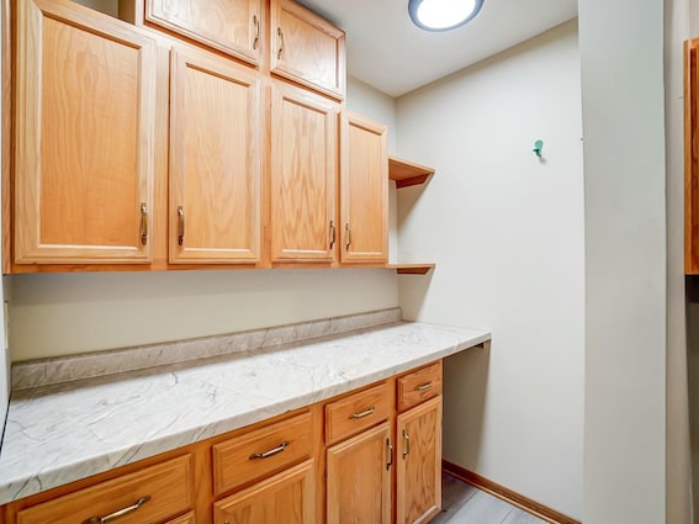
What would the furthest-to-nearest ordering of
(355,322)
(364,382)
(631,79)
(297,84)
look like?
1. (355,322)
2. (297,84)
3. (364,382)
4. (631,79)

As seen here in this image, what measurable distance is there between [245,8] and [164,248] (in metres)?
1.06

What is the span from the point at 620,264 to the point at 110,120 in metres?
1.60

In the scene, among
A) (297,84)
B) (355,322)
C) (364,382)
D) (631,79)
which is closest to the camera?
(631,79)

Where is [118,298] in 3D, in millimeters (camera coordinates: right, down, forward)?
(-931, 149, 1305)

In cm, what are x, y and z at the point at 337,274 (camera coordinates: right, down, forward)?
(-8, 8, 213)

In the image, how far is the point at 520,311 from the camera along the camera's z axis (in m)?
1.96

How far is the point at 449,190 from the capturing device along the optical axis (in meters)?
2.24

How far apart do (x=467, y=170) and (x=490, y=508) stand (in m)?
1.96

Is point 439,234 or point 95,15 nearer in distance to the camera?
point 95,15

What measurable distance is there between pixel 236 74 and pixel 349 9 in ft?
2.46

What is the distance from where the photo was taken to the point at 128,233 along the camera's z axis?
1.06 meters

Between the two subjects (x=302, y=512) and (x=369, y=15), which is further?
(x=369, y=15)

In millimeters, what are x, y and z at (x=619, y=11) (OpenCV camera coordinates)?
(753, -702, 983)

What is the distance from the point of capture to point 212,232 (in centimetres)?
125

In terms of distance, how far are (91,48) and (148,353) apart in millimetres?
1098

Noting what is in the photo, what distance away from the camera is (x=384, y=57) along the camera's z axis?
6.68ft

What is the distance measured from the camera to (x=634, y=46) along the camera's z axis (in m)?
0.97

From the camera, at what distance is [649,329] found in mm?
961

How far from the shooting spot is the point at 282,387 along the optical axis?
117 centimetres

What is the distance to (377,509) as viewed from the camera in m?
1.43

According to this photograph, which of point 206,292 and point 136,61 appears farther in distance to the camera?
point 206,292

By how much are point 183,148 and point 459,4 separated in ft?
4.62
